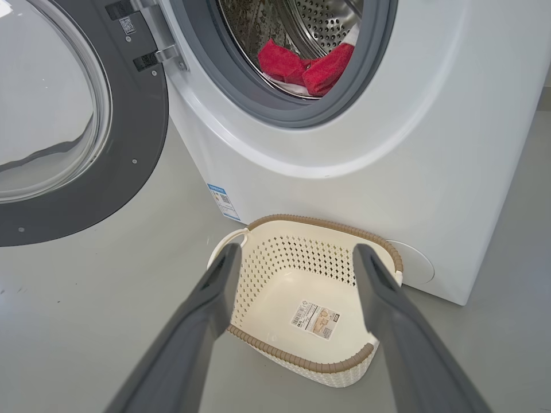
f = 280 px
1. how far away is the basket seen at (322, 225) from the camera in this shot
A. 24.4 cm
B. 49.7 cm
B. 49.7 cm
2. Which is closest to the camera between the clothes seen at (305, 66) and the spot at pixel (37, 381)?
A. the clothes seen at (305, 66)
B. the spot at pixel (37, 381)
A. the clothes seen at (305, 66)
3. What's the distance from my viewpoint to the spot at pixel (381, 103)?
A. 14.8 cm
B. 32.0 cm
B. 32.0 cm
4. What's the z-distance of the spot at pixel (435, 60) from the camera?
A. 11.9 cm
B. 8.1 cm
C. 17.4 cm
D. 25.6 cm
D. 25.6 cm
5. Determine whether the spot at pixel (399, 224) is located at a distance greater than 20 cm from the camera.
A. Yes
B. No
A. Yes
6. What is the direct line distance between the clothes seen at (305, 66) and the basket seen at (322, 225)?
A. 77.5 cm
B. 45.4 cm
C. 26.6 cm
C. 26.6 cm
